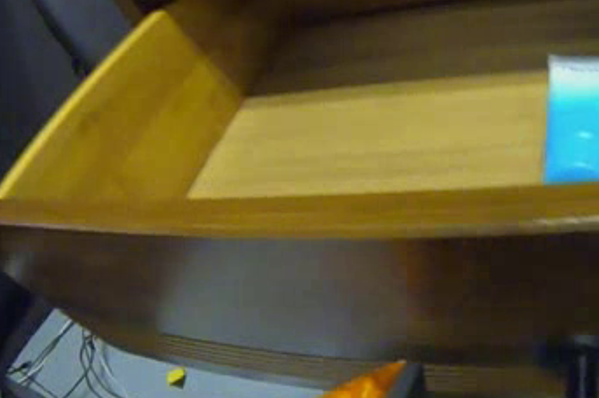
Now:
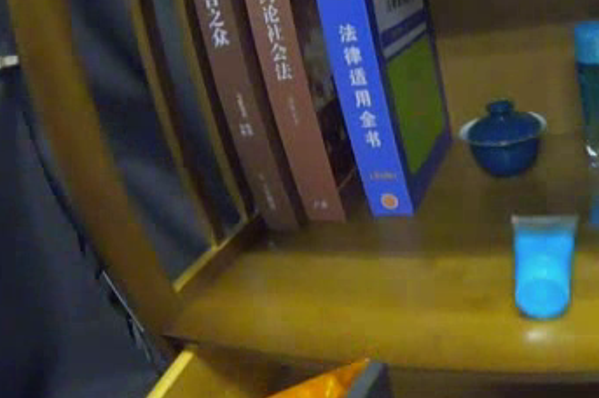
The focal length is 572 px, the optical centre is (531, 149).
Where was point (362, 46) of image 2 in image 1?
out of view
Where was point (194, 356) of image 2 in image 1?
[164, 15]
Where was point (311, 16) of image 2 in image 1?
out of view
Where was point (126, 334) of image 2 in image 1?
hidden
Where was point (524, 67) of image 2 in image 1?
out of view
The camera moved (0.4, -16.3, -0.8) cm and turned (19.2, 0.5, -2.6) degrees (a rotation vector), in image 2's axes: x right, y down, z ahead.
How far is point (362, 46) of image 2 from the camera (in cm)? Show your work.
In image 1: out of view, so can't triangulate
Depth by eye ~ 39.8 cm
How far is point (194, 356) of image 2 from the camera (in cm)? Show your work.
In image 1: (164, 15)
Lens distortion: too large to triangulate
Depth by eye ~ 31.2 cm
